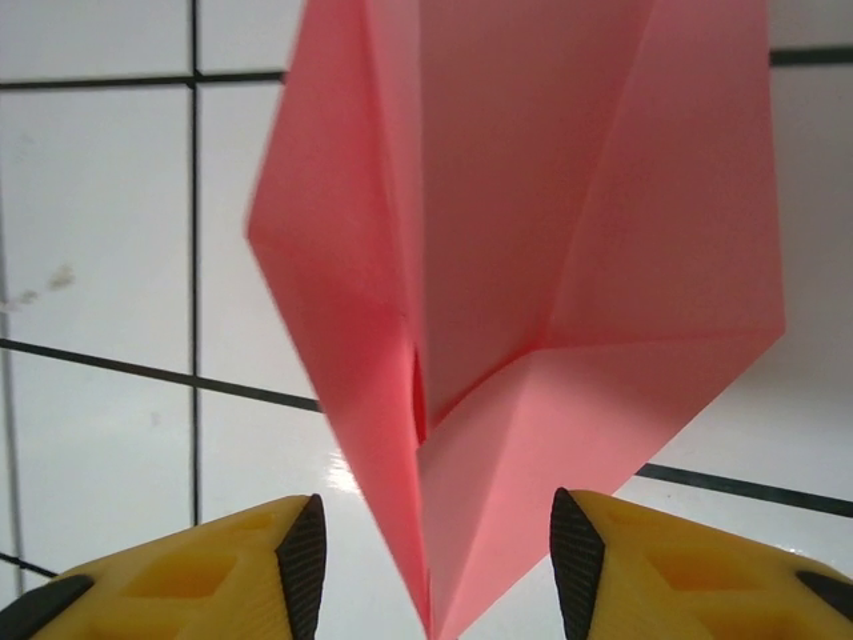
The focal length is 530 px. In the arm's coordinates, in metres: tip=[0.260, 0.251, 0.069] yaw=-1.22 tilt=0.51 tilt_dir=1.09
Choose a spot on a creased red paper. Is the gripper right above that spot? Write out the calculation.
Creased red paper: pixel (533, 200)
Going straight down, the gripper lands at: (499, 440)
Offset right in the picture ~ 0.009 m
Offset up in the picture ~ 0.060 m
Picture right, in the arm's axes = (cos(yaw), sin(yaw)) = (cos(-1.22), sin(-1.22)) = (0.344, -0.939)
Picture up, in the arm's axes = (-sin(yaw), cos(yaw)) = (0.939, 0.344)
Move = offset right * picture right + offset up * picture up = 0.009 * (0.344, -0.939) + 0.060 * (0.939, 0.344) = (0.059, 0.012) m
New position = tip + move = (0.260, 0.251) + (0.059, 0.012) = (0.319, 0.263) m
Length of the move = sqrt(0.059**2 + 0.012**2) = 0.060 m
Lined up (within 0.02 m)? 0.060 >= 0.02, so no
